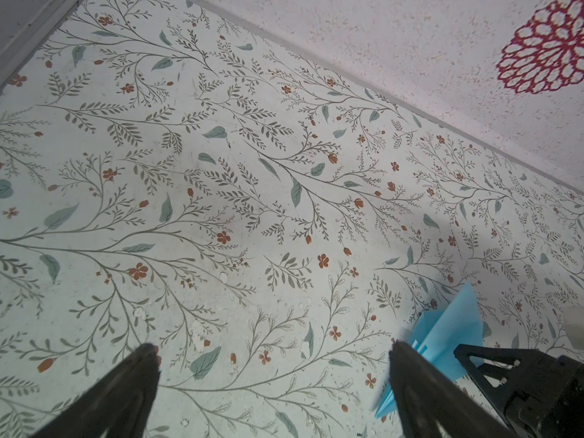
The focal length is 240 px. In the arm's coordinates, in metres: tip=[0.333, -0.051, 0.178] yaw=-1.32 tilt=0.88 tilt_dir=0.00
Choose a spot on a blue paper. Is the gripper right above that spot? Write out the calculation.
Blue paper: at (444, 329)
Where the gripper would land: (224, 335)
Offset right in the picture ≈ 0.262 m
Offset up in the picture ≈ 0.000 m
Picture right, in the arm's axes = (cos(yaw), sin(yaw)) = (cos(-1.32), sin(-1.32)) = (0.248, -0.969)
Picture up, in the arm's axes = (-sin(yaw), cos(yaw)) = (0.969, 0.248)
Move = offset right · picture right + offset up · picture up = 0.262 · (0.248, -0.969) + 0.000 · (0.969, 0.248) = (0.065, -0.254) m
New position = tip + move = (0.333, -0.051) + (0.065, -0.254) = (0.398, -0.305) m
Length of the move = √(0.065² + (-0.254)²) = 0.262 m
Lined up (within 0.02 m)? 0.262 ≥ 0.02, so no
